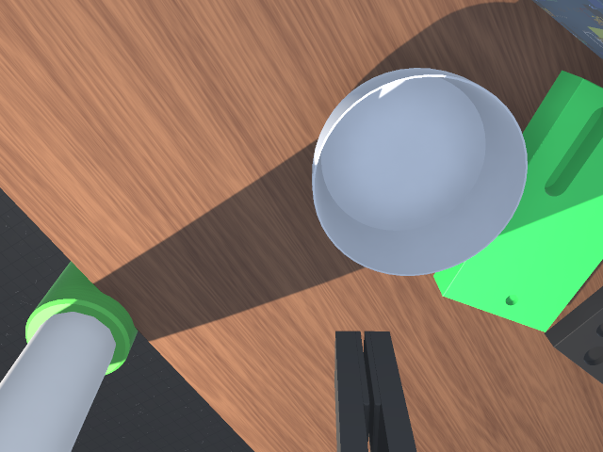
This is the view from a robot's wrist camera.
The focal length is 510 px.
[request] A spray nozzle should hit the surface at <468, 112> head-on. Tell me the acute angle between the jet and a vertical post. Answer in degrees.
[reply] ~0 degrees.
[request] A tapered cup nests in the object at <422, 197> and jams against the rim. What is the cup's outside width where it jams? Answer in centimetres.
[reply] ~14.7 centimeters.
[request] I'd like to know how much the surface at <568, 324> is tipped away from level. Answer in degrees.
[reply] ~90 degrees.
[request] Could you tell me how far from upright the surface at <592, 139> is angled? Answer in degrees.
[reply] ~0 degrees.
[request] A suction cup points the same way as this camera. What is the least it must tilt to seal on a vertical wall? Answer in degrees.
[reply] ~63 degrees.
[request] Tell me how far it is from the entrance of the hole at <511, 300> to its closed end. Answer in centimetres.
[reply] ~0.5 centimeters.
